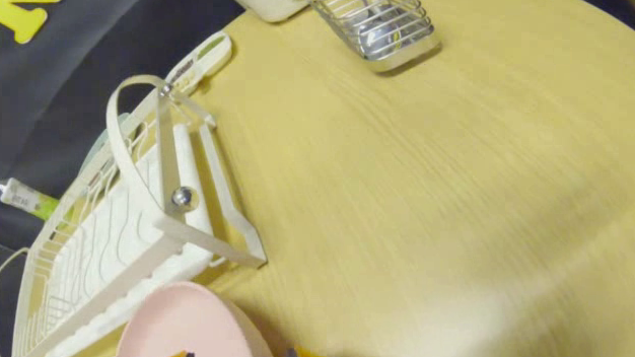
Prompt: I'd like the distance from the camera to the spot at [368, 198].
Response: 20.6 centimeters

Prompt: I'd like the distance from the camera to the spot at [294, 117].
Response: 30.8 centimeters

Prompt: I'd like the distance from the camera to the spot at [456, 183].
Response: 17.8 centimeters

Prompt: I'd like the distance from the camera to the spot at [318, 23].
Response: 40.4 centimeters

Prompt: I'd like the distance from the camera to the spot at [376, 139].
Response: 23.4 centimeters

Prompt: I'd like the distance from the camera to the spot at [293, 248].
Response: 21.3 centimeters

